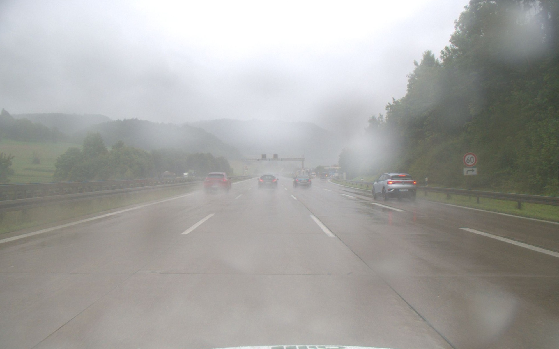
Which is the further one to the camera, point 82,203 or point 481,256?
point 481,256

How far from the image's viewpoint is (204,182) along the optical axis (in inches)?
1380

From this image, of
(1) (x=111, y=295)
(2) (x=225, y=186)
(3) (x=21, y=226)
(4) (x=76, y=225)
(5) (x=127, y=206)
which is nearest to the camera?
(1) (x=111, y=295)

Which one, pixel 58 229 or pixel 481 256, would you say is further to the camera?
pixel 481 256

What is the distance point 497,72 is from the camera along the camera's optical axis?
44504 millimetres

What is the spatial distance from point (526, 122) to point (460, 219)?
1642 centimetres

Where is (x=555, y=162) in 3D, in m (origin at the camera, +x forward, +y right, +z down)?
(25.52, 14.72, -0.47)

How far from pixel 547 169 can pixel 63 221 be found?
79.1ft

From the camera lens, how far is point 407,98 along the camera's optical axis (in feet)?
209

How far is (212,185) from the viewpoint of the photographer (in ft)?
115

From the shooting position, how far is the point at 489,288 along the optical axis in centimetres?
645

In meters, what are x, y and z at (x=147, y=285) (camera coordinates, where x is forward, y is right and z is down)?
(6.42, -1.86, 1.48)

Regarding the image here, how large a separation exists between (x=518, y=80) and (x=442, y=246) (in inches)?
759

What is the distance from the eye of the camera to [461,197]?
26.4m

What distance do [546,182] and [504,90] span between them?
851 inches

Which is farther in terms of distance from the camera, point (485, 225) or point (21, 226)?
point (485, 225)

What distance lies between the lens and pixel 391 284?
6.71 m

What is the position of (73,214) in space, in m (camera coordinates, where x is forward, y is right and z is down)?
(16.34, -7.31, 1.43)

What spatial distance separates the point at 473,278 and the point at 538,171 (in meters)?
22.4

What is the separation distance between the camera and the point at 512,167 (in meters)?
30.8

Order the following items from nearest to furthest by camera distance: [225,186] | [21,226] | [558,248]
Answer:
[558,248], [21,226], [225,186]

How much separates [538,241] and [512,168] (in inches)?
853

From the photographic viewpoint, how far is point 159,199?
28.2 meters
